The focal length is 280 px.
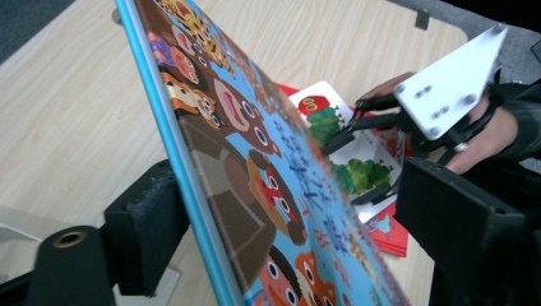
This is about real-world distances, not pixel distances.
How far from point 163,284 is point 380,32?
481mm

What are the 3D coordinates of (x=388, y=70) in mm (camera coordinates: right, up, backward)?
(183, 128, -428)

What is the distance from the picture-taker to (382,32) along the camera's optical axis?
461mm

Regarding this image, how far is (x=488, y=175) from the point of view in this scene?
1.462 feet

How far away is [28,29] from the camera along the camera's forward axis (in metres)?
1.227

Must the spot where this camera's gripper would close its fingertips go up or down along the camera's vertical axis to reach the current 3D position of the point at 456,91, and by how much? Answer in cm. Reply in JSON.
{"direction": "up", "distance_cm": 5.4}

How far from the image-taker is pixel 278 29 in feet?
1.446

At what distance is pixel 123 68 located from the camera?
1.255 ft

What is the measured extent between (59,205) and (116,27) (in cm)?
26.9

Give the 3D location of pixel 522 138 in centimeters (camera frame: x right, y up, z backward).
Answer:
(26.4, 1.6, -28.8)

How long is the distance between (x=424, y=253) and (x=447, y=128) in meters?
0.180

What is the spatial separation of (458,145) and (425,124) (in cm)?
3.3

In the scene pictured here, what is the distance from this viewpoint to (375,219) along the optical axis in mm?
318

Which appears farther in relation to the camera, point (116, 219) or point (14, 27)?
point (14, 27)

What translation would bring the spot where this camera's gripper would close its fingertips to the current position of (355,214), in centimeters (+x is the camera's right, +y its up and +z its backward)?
(7.1, -5.1, -15.0)

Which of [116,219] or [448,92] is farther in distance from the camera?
[448,92]

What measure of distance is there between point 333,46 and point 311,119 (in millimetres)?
161

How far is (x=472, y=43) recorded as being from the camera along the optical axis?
206mm

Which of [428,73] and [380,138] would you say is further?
[380,138]

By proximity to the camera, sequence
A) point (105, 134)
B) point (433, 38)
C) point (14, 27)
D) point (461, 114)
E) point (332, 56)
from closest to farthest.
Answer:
point (461, 114) < point (105, 134) < point (332, 56) < point (433, 38) < point (14, 27)

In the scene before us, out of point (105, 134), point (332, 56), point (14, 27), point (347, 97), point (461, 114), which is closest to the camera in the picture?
point (461, 114)

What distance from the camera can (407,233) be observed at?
31.6cm

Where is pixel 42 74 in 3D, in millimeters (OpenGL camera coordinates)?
(-303, 105, -365)

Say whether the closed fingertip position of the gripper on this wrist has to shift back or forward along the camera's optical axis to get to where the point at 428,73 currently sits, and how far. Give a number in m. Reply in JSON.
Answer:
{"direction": "forward", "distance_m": 0.105}

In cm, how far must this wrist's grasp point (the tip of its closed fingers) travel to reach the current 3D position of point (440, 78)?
17.1

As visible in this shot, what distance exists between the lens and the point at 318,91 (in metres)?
0.373

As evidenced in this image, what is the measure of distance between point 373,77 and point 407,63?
0.070 meters
